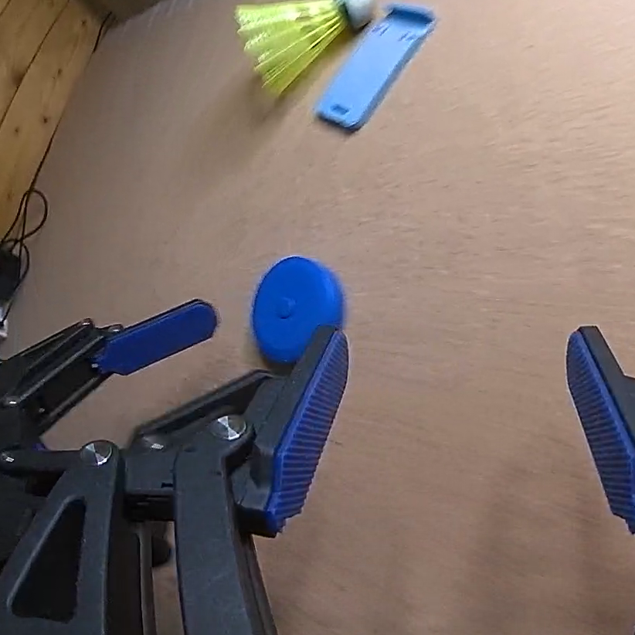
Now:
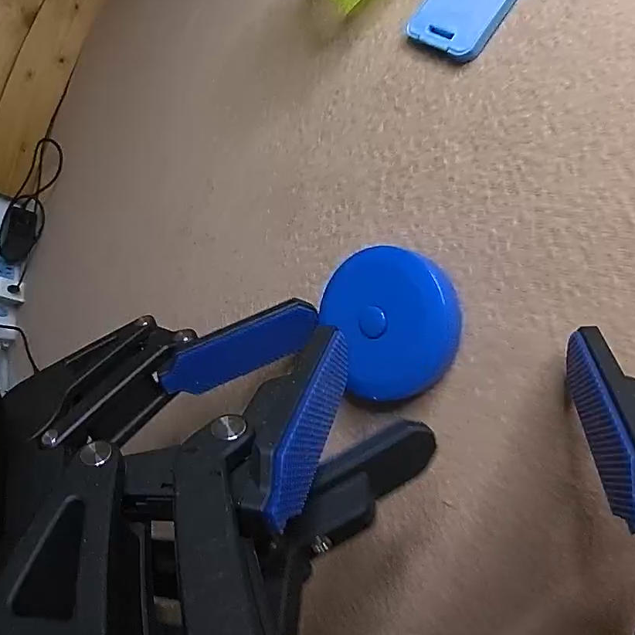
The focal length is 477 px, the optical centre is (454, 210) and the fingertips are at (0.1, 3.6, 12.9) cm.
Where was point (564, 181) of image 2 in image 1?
[414, 208]
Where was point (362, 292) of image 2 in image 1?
[280, 289]
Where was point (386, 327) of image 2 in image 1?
[293, 311]
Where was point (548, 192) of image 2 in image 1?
[404, 216]
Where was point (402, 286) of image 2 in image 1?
[305, 284]
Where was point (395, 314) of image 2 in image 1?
[299, 303]
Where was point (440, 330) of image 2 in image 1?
[329, 313]
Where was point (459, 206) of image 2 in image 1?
[345, 229]
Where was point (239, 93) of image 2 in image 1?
[200, 154]
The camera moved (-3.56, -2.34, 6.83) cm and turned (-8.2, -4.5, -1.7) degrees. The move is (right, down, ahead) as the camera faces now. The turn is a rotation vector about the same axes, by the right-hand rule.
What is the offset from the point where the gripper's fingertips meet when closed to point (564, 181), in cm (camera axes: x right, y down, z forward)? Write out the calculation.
In image 1: (414, 208)
Lens distortion: small
Without the rotation = (414, 208) rotated by (8.2, 4.5, 1.7) degrees = (452, 139)
Disparity in x = 452 − 564 = -112 px
Pixels from centre = 452 − 454 = -2 px
Depth = (focal length × move right − pixels from centre × move ahead) / disparity = (477 × (-3.56) − (-2) × 6.83) / (-112) = (-1698.12 − (-13.66)) / (-112) = -1684.46 / (-112) = 15.0 cm
Right of the camera = (x − centre x) × depth / focal length = (564 − 454) × 15.0 / 477 = 3.5 cm
Down from the camera = (y − centre y) × depth / focal length = (181 − 210) × 15.0 / 477 = -0.9 cm
Offset = (right, down, depth) − fingertips = (3.5, -0.9, 15.0) − (0.1, 3.6, 12.9) = (3.4, -4.5, 2.1) cm
Between the fingers? no
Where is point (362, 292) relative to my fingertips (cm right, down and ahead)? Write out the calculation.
In image 1: (280, 289)
Lens distortion: small
Without the rotation = (280, 289) rotated by (8.2, 4.5, 1.7) degrees = (322, 214)
Disparity in y = 214 − 292 = -78 px
Pixels from centre = 214 − 210 = 4 px
Depth = (focal length × move down − pixels from centre × move ahead) / disparity = (477 × (-2.34) − 4 × 6.83) / (-78) = (-1116.18 − 27.32) / (-78) = -1143.5 / (-78) = 14.7 cm
Right of the camera = (x − centre x) × depth / focal length = (362 − 454) × 14.7 / 477 = -2.8 cm
Down from the camera = (y − centre y) × depth / focal length = (292 − 210) × 14.7 / 477 = 2.5 cm
Offset = (right, down, depth) − fingertips = (-2.8, 2.5, 14.7) − (0.1, 3.6, 12.9) = (-2.9, -1.1, 1.8) cm
Between the fingers? no
